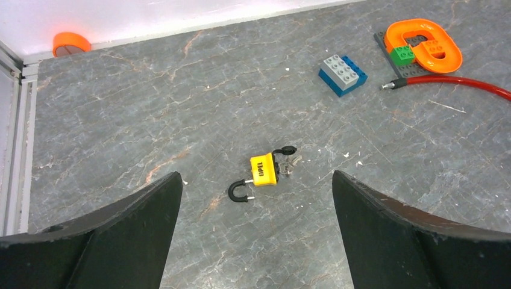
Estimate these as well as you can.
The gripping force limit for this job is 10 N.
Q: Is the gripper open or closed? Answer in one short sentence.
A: The gripper is open.
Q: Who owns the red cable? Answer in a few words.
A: Can't tell from the photo.
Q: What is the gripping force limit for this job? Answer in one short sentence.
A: The gripping force limit is 10 N.
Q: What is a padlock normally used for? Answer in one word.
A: Locking
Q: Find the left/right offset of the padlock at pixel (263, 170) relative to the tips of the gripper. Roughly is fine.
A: Looks like 9 mm to the right.
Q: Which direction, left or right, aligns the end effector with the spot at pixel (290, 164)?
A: It's right for the spot at pixel (290, 164).
